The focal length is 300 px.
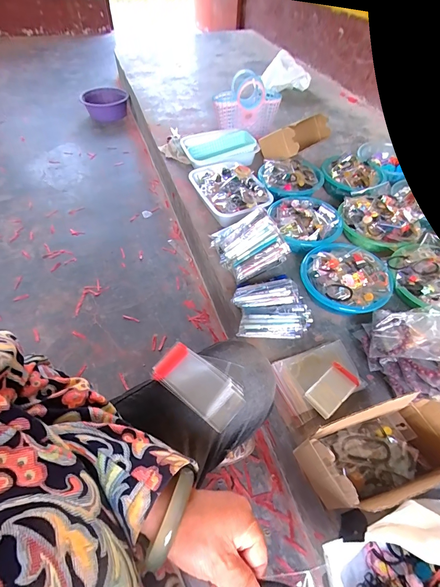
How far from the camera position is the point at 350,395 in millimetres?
659

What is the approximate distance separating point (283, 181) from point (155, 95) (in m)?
0.965

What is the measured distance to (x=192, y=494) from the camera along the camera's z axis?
0.262 metres

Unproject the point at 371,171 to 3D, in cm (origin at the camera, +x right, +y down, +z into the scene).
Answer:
(53.5, -43.0, 107.1)

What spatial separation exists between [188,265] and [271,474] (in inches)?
28.41

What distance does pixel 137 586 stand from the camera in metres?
0.205

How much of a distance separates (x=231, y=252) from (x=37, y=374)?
1.912 ft

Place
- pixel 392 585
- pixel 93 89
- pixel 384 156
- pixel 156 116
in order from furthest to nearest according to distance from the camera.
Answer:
1. pixel 93 89
2. pixel 156 116
3. pixel 384 156
4. pixel 392 585

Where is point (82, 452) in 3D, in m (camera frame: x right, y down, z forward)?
(-0.110, 0.128, 0.244)

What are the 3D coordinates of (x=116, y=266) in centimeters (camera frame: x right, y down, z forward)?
(-38.2, -9.8, 112.5)

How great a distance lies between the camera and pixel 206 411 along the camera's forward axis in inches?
14.43

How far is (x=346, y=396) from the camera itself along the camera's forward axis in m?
0.655

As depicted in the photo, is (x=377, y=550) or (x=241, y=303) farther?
(x=241, y=303)

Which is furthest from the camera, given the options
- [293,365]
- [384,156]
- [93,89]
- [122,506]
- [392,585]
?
[93,89]

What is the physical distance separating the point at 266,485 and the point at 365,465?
0.317 m

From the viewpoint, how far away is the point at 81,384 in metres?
0.306

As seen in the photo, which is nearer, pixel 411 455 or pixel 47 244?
pixel 411 455

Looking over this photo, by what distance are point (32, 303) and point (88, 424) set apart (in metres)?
0.937

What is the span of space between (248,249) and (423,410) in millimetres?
513

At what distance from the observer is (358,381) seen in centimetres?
67.3

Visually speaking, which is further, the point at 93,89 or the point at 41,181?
the point at 93,89

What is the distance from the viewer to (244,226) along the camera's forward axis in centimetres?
81.5

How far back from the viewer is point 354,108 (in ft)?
5.246
